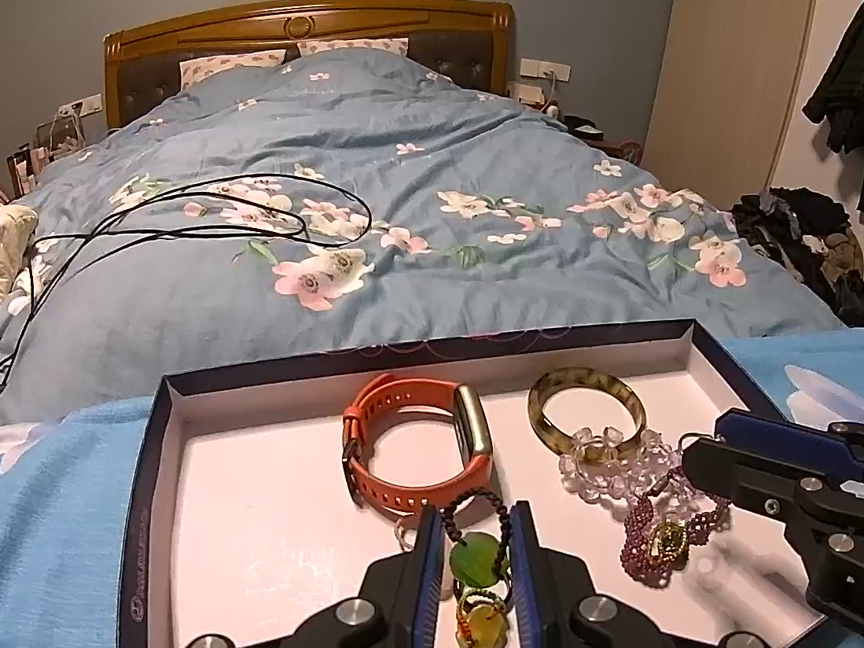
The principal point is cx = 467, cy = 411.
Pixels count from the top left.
Camera-frame coordinates of the green pendant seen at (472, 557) (x right, y up, z backward), in mm? Answer: (0, -43, -121)
Give three numbers, x, y, z, in mm: the position of the orange smartwatch relative to the camera, with axes x right, y up, z backward. Answer: (-39, 0, -224)
